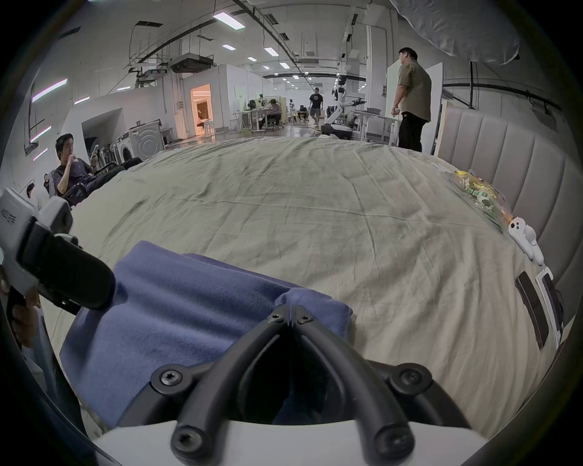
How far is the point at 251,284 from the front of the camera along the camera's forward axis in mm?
136

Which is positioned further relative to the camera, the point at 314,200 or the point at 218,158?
the point at 218,158

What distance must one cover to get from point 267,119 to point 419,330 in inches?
238.68

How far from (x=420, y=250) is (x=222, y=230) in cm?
26.8

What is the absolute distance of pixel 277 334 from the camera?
76mm

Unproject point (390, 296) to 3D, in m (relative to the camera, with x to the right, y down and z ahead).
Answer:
(0.098, 0.062, 0.145)

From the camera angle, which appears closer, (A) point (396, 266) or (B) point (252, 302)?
(B) point (252, 302)

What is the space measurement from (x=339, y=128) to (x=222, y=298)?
400.0 centimetres

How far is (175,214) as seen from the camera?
25.2 cm

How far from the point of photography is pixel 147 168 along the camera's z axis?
584mm

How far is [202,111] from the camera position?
5139 millimetres

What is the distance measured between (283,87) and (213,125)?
9.803ft

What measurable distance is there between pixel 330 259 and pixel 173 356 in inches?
6.92

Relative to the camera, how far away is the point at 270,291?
137mm

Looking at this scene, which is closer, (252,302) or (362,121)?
(252,302)

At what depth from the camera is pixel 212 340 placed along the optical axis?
105 millimetres

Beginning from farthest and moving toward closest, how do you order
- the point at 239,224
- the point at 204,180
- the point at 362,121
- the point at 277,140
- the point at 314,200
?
the point at 362,121 > the point at 277,140 > the point at 204,180 > the point at 314,200 > the point at 239,224

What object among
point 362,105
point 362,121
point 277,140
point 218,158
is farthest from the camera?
point 362,121

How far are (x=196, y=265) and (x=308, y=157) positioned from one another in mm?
437

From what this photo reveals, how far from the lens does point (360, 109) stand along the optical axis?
308.1cm

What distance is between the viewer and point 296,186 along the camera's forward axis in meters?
0.319

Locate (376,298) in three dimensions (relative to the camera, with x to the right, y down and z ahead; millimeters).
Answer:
(82, 62, 145)

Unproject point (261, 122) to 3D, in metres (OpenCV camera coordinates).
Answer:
(-0.947, -3.536, 4.714)
